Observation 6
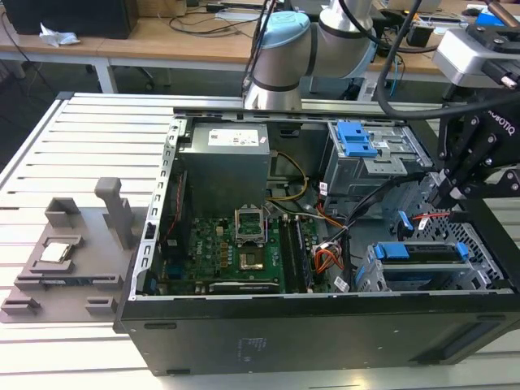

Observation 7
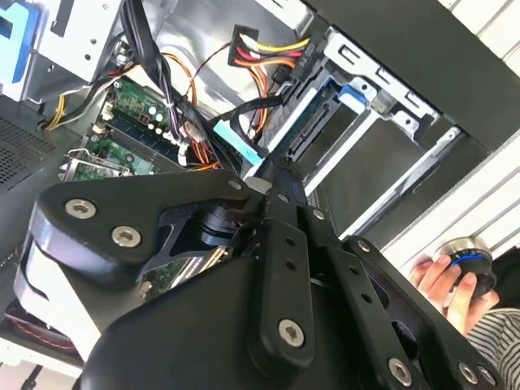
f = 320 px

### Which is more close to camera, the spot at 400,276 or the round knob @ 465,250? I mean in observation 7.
The spot at 400,276

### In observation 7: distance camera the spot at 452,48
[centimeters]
16.1cm

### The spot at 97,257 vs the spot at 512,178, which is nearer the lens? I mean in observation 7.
The spot at 97,257

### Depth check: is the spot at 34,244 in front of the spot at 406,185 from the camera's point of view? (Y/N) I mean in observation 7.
Y

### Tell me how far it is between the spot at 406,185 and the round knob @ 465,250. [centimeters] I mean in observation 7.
28.7cm

